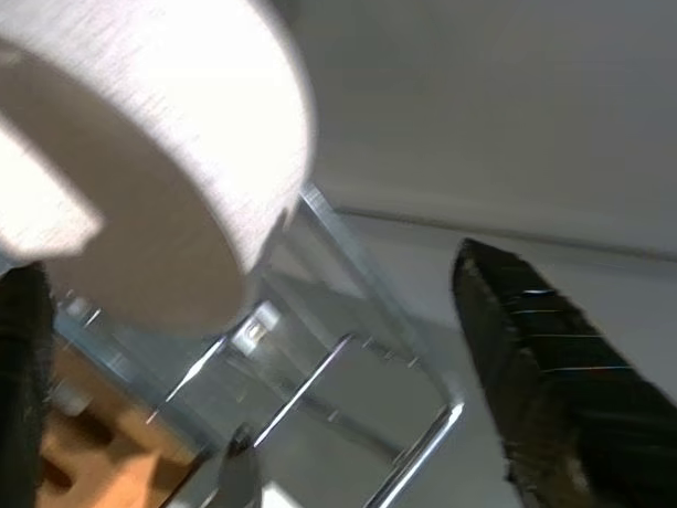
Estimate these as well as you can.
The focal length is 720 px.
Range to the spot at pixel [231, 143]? 15.0 centimeters.
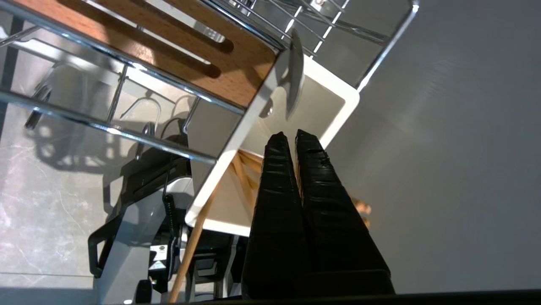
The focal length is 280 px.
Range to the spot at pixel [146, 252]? 67.5 centimeters.
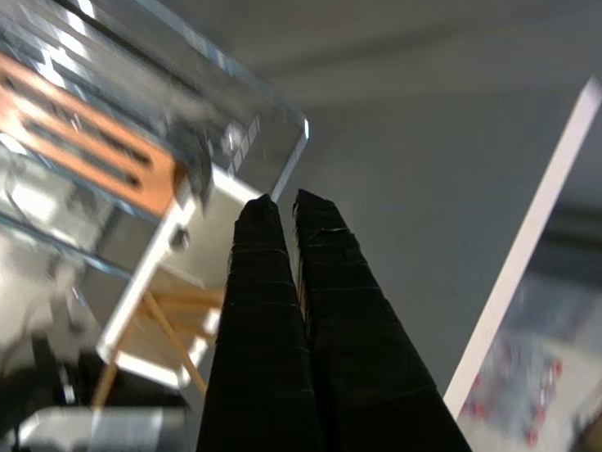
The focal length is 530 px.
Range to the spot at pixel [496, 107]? 32.1 centimeters.
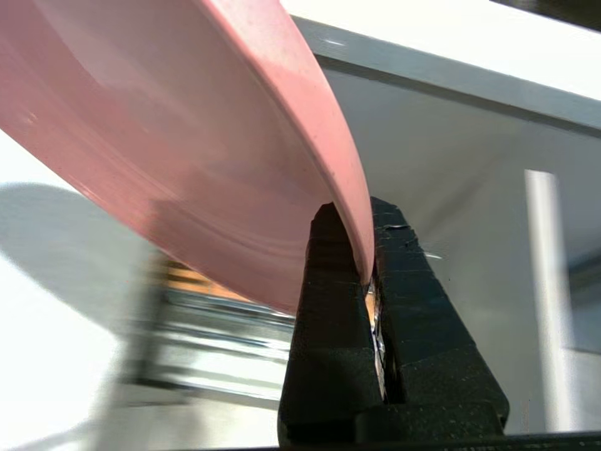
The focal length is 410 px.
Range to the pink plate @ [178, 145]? 20.1 centimeters.
